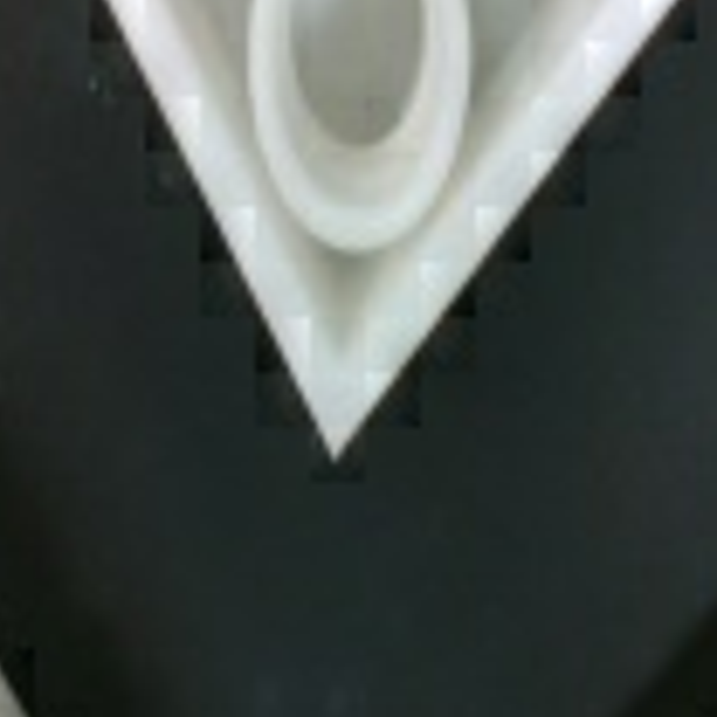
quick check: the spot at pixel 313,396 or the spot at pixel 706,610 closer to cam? the spot at pixel 313,396
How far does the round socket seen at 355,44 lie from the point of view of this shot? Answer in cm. 18.7cm
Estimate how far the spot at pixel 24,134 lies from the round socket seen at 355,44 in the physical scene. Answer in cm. 5.8cm
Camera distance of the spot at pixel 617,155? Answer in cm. 19.3cm
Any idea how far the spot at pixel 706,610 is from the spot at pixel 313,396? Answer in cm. 8.6cm
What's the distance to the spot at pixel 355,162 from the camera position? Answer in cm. 18.3cm
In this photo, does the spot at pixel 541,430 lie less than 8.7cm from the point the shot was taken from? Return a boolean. false
